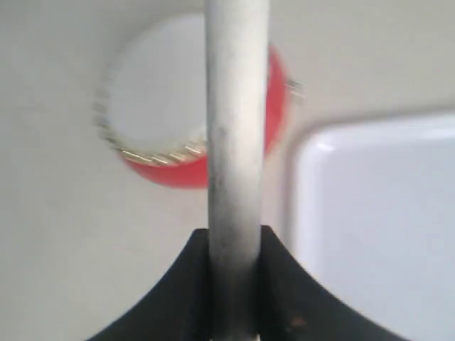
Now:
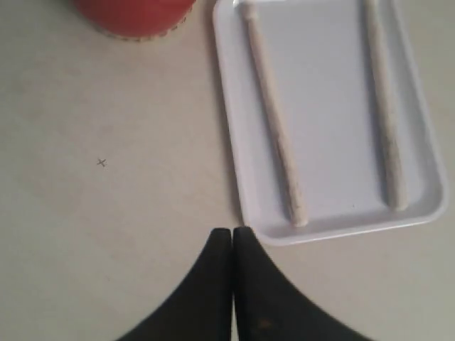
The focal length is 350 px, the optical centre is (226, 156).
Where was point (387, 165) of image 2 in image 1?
out of view
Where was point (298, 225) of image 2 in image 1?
out of view
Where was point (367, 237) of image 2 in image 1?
out of view
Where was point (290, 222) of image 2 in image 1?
out of view
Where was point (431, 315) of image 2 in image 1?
out of view
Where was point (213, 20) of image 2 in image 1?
[295, 167]
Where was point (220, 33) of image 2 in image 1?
[303, 183]
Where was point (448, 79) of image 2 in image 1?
out of view
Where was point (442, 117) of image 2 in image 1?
out of view
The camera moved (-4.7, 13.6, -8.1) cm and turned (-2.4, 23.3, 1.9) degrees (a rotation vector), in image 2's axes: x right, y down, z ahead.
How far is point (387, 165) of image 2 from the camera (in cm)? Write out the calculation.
In image 1: out of view, so can't triangulate
Estimated depth ≈ 33.8 cm
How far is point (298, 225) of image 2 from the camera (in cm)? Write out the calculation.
In image 1: out of view, so can't triangulate
Estimated depth ≈ 32.4 cm
